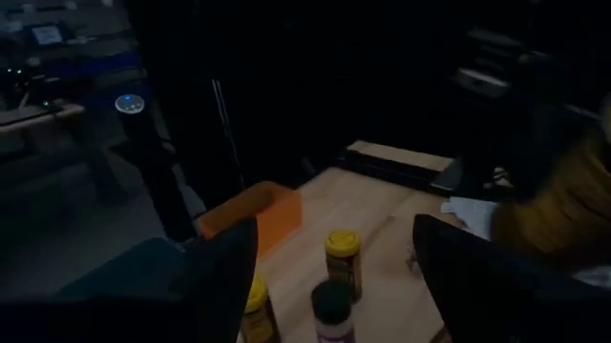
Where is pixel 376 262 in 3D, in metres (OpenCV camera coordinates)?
(0.119, 0.153, 0.535)

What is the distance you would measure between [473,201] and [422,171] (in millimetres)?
160

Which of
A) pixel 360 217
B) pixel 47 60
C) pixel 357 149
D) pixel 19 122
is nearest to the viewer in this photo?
pixel 360 217

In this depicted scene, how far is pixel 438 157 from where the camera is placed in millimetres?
839

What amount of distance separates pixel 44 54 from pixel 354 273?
14.040ft

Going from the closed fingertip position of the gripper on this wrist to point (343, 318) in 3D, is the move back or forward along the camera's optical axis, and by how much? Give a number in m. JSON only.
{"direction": "forward", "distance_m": 0.230}

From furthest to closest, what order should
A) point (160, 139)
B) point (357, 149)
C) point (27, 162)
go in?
point (27, 162)
point (160, 139)
point (357, 149)

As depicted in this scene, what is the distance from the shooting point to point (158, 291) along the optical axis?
56mm

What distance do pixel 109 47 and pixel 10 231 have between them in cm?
243.3

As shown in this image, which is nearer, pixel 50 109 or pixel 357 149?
pixel 357 149

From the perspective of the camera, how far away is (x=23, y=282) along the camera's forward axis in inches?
79.76

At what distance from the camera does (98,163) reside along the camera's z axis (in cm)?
277.9

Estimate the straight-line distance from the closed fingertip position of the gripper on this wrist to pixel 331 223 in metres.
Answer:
0.547

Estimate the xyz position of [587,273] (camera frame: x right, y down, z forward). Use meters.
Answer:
(0.380, 0.135, 0.415)

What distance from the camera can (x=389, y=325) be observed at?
42.6 centimetres

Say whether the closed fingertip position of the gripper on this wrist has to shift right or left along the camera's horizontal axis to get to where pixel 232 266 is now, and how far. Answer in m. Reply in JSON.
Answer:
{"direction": "left", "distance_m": 0.029}

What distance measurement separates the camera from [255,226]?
100 mm

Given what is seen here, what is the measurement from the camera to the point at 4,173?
2.544 meters

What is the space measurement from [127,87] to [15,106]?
174.1cm

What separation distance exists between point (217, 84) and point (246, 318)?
55.35 inches

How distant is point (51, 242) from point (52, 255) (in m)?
0.215

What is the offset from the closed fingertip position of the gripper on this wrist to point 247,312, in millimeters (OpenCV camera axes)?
(-81, 143, 252)

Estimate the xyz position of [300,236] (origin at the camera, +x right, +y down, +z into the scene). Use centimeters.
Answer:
(-1.5, 12.6, 62.3)

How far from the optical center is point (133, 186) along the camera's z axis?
10.140 feet

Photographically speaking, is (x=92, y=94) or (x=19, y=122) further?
(x=92, y=94)

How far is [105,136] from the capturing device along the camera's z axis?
3948 mm

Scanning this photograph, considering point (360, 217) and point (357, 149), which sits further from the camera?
point (357, 149)
